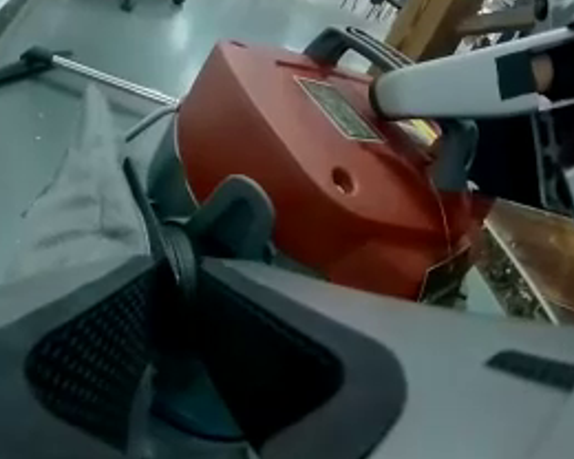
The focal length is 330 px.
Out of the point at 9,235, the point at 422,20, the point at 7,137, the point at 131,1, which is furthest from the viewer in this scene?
the point at 131,1

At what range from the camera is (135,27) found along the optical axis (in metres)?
1.01

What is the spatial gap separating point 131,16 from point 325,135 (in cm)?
133.2

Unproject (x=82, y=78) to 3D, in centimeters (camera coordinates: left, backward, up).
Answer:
(52.3, -69.1, 37.1)

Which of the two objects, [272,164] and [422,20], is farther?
[422,20]

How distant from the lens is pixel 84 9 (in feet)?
3.02

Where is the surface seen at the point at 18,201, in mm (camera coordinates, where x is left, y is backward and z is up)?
(444, -456, 14)

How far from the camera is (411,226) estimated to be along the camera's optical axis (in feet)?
0.54

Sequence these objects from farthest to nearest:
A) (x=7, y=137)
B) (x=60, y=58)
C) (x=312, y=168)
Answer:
(x=60, y=58) → (x=7, y=137) → (x=312, y=168)

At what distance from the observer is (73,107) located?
2.053 feet

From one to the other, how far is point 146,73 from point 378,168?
3.025 ft

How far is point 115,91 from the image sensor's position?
69.4 cm

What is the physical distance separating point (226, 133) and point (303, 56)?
111 mm

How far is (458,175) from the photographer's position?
0.19 metres

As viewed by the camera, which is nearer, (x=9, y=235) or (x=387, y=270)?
(x=387, y=270)

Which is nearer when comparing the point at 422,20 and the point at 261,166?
the point at 261,166

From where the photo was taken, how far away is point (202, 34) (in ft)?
3.99

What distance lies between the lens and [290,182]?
146 mm

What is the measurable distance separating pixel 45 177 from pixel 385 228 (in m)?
0.59

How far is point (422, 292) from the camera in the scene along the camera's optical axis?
174 millimetres

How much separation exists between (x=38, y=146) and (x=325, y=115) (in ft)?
2.02

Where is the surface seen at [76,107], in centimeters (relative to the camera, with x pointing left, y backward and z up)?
(48.1, -63.0, 26.1)

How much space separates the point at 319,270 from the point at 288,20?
7.324 ft
